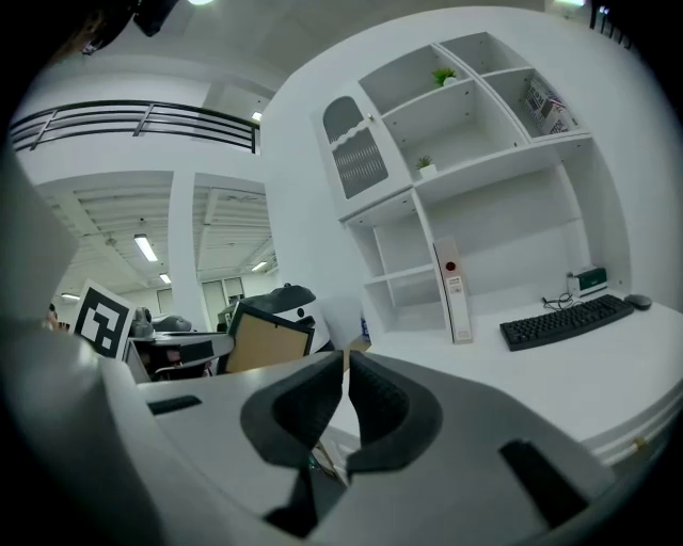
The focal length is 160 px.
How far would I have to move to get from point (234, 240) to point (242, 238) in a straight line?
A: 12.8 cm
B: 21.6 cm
B
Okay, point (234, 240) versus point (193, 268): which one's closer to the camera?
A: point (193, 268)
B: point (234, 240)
A
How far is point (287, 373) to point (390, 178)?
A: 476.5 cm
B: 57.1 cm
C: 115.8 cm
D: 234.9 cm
B
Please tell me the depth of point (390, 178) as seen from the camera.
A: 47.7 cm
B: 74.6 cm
A
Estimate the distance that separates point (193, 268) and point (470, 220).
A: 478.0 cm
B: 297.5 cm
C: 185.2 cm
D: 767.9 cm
C
